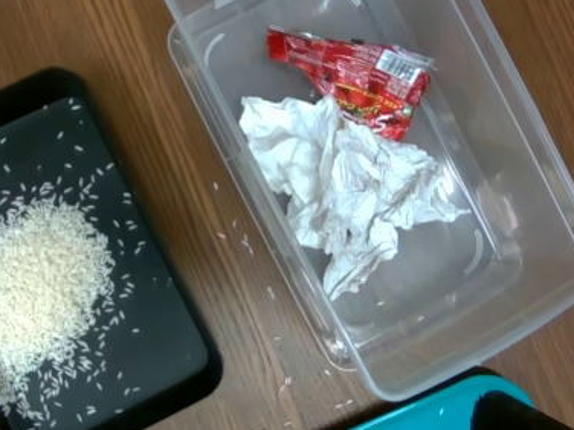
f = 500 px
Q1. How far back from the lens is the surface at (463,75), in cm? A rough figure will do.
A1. 40 cm

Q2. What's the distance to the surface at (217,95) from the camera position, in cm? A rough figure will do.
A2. 35 cm

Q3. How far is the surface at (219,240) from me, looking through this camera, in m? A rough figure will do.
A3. 0.41 m

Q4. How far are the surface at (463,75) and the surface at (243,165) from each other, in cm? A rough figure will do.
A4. 18 cm

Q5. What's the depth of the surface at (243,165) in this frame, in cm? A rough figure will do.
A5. 40 cm

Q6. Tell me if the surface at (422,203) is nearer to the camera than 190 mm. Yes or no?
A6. No

